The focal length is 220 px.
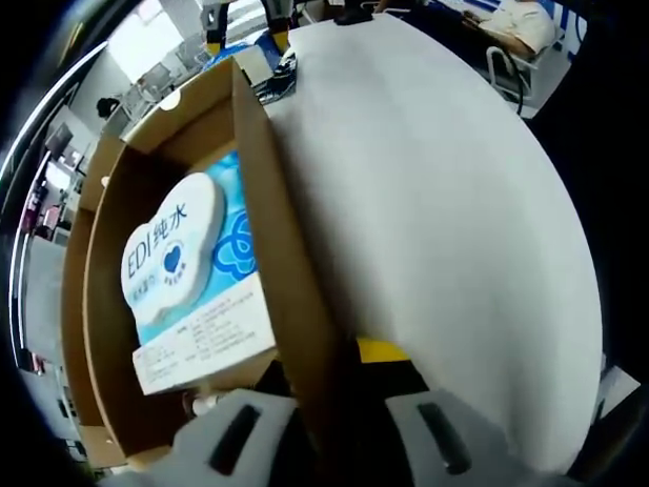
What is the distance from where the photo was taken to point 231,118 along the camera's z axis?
19.1 cm

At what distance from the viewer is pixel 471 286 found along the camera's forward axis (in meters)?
0.11

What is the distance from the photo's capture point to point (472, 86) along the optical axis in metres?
0.17

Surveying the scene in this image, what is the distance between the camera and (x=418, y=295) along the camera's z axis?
0.12 meters

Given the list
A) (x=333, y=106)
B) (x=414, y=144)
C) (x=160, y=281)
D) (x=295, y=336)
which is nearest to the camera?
(x=295, y=336)

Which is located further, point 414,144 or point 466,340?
point 414,144

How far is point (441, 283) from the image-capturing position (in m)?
0.12

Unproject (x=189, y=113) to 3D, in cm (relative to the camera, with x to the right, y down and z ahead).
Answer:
(-13.7, -13.0, 16.3)

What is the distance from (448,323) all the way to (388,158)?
0.13 metres

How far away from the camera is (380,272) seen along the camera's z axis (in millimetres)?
133

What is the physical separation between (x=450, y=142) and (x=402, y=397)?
0.18 metres

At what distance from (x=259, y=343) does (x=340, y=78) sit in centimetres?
28.4

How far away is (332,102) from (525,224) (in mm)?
214

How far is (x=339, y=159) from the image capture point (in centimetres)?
17.1

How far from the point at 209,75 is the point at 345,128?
142 mm

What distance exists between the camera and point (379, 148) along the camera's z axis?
16.5 cm

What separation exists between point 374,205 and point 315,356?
0.349 ft

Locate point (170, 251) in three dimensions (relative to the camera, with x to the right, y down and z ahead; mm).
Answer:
(-83, 5, 99)

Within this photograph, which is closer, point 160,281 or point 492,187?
point 160,281

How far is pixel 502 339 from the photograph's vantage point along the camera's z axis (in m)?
0.10

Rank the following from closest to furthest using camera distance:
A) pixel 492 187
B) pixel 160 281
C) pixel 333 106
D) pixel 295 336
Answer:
pixel 295 336 < pixel 160 281 < pixel 492 187 < pixel 333 106

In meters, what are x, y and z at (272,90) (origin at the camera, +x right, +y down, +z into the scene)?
(-0.071, -0.201, 0.238)

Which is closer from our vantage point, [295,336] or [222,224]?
[295,336]
